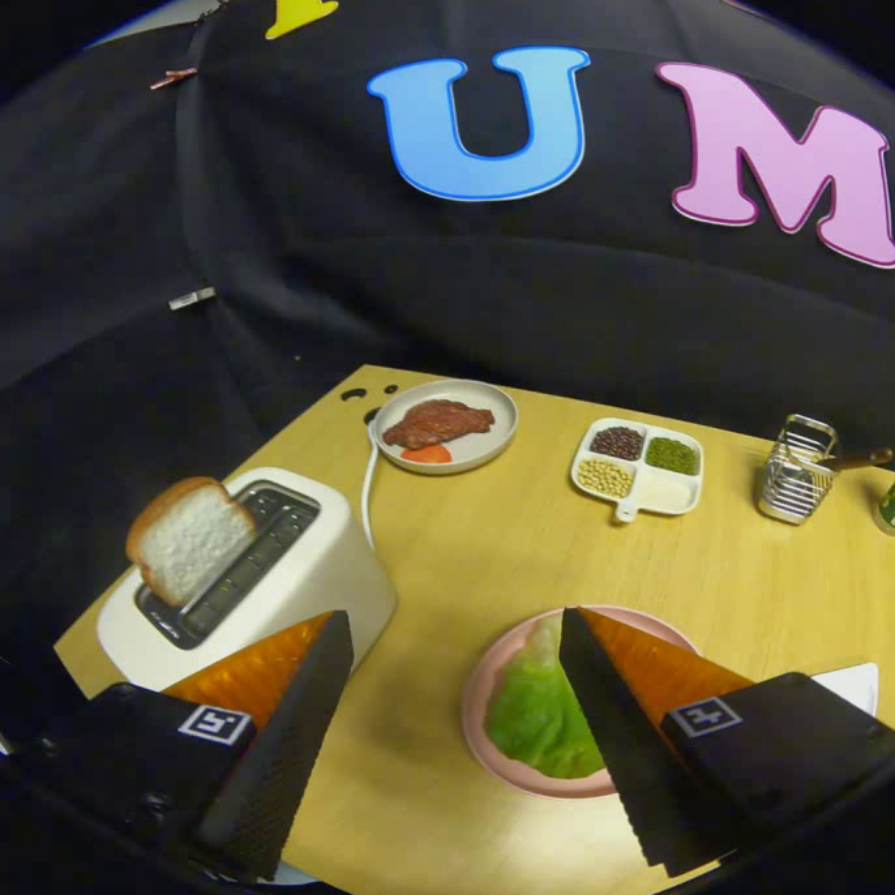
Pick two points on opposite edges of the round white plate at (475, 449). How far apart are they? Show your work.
True span ≈ 21.0 cm
Edges: (369, 427), (515, 427)
Span in pixels = 515 - 369 = 146 px
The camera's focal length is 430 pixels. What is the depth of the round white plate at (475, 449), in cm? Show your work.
Depth = focal length · true span / span in pixels = 430 · 21.0 / 146 = 61.8 cm
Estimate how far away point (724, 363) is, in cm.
53.6
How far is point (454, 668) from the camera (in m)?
0.323
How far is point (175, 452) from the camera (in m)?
0.801
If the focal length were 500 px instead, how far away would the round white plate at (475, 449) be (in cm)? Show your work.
Depth = focal length · true span / span in pixels = 500 · 21.0 / 146 = 71.9 cm
